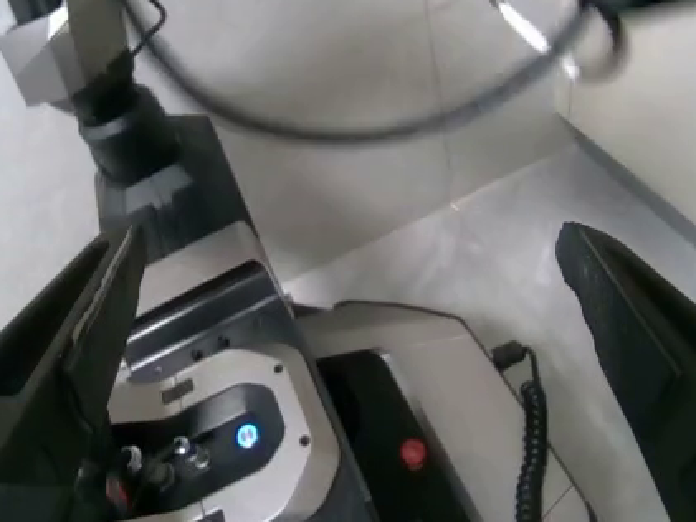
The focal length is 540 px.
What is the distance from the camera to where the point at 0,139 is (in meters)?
0.644

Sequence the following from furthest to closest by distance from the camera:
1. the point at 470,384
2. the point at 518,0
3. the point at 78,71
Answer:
the point at 518,0 > the point at 470,384 > the point at 78,71

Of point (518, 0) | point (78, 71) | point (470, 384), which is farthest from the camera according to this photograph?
point (518, 0)

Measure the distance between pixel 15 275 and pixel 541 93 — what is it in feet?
2.940

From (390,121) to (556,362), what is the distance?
44.5cm

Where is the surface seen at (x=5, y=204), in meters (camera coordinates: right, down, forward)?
(-0.464, -0.077, 0.702)

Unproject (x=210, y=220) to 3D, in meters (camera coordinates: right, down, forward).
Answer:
(-0.120, -0.035, 0.464)

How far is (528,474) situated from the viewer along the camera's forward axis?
0.521 m

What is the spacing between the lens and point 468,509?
1.704ft

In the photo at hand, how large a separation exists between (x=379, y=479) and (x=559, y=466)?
0.571ft

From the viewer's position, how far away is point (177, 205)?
48.2 centimetres

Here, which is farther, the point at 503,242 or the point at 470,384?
the point at 503,242

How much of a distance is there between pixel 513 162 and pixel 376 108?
328 millimetres

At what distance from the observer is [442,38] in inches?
31.13

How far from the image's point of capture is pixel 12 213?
0.716 m

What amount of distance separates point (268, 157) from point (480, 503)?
0.555m

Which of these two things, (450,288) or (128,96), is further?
(450,288)

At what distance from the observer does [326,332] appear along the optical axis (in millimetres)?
674

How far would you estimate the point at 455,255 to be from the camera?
976mm

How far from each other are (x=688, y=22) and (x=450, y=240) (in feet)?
1.589

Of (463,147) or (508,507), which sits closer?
(508,507)

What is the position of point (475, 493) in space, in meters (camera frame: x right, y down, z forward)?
(0.120, 0.221, 0.526)

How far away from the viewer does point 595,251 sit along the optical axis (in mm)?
110
